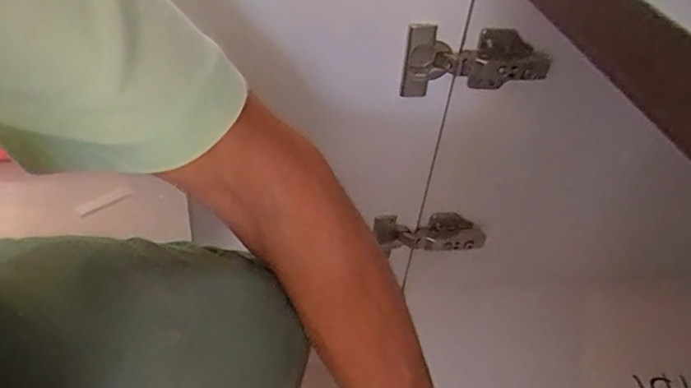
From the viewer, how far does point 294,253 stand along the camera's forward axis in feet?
0.92

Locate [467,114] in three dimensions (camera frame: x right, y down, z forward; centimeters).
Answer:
(11.9, -7.8, 52.9)

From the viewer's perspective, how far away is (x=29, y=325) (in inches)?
10.61

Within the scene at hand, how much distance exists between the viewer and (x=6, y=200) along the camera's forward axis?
2.944 feet

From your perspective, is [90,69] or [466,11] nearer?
[90,69]

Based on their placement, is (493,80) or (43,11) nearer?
(43,11)

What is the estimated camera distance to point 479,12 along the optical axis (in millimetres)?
501

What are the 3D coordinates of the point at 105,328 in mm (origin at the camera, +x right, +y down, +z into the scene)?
(-119, 67, 268)

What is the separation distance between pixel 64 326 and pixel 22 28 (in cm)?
14.6

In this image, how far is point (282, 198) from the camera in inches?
10.82

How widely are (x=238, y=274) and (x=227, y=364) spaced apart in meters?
0.05

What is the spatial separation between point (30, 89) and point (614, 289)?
0.68 meters

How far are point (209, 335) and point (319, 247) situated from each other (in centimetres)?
6.9

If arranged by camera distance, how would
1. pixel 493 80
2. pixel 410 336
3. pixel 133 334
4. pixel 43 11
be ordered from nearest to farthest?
1. pixel 43 11
2. pixel 133 334
3. pixel 410 336
4. pixel 493 80

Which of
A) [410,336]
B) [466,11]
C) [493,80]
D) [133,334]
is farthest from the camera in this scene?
[493,80]

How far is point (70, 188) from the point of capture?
0.89 meters

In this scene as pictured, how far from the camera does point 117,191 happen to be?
0.88 m

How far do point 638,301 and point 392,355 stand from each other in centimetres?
51.0

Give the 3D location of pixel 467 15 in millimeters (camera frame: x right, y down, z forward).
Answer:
(95, -139, 422)

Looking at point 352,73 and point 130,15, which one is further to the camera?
point 352,73

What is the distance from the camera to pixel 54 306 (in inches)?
10.77

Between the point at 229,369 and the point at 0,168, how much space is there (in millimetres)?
842

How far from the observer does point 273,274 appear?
0.30 meters
